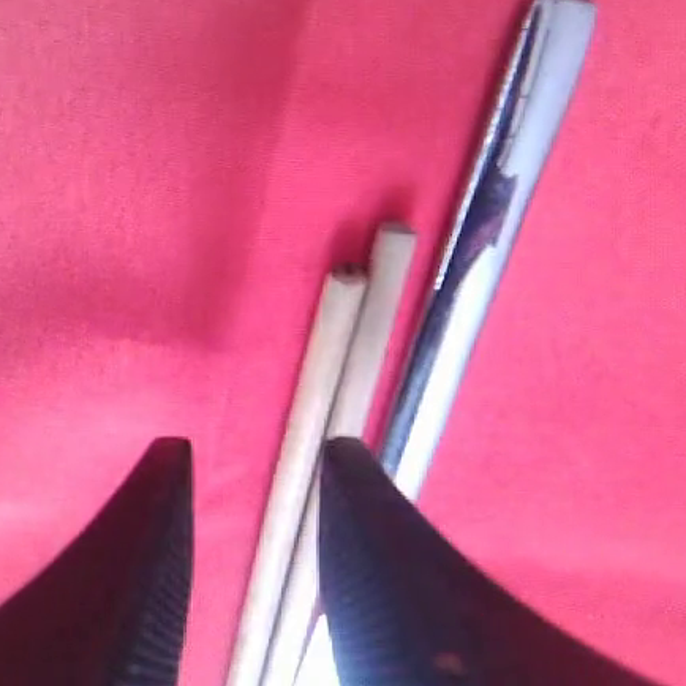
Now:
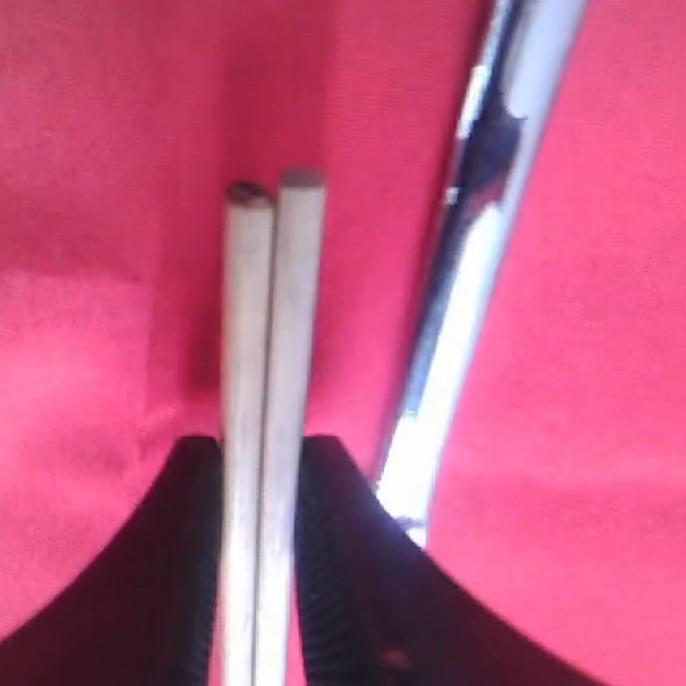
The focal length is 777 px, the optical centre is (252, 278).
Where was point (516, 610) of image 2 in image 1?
out of view
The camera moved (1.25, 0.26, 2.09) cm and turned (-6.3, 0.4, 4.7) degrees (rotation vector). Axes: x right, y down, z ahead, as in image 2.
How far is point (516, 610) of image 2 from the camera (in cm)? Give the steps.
Match in image 1: out of view, so can't triangulate
Depth by eye ~ 16.0 cm
